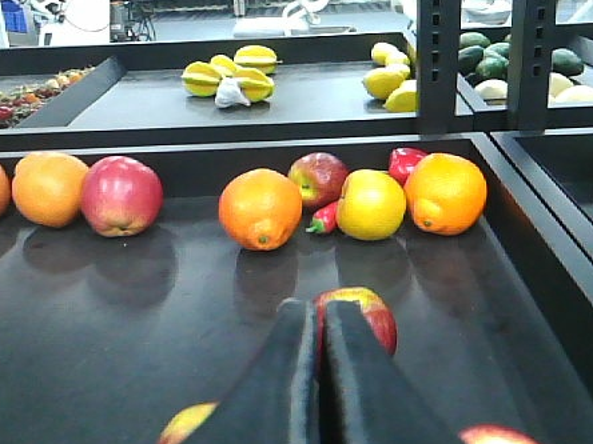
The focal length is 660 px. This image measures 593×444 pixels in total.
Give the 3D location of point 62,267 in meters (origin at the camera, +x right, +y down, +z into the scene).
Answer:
(-0.259, 0.050, 0.752)

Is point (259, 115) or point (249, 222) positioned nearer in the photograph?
point (249, 222)

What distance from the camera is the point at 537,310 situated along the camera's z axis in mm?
616

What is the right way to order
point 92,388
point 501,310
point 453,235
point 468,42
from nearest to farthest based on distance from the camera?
point 92,388
point 501,310
point 453,235
point 468,42

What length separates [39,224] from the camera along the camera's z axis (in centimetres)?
86.4

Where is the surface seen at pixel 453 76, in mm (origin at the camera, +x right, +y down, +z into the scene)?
(215, -199, 889)

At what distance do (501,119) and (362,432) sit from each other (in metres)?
0.940

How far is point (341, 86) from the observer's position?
4.567 feet

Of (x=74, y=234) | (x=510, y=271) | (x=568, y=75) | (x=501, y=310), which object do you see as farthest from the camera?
(x=568, y=75)

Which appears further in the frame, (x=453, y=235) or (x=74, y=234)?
(x=74, y=234)

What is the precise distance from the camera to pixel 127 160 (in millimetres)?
791

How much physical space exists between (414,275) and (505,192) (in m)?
0.137

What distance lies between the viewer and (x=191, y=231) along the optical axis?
819 millimetres

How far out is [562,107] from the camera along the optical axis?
94.6cm

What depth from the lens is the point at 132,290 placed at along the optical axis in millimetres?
698

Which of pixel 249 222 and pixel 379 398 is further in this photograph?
pixel 249 222

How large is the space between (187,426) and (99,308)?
0.978ft

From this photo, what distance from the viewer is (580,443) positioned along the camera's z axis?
0.467 metres

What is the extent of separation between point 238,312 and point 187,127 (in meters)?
0.416

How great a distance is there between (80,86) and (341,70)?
0.576 metres

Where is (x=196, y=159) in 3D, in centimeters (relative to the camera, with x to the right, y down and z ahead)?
(-13.2, -8.4, 88.6)

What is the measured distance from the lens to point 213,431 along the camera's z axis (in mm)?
77

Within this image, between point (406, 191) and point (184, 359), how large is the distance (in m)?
0.321
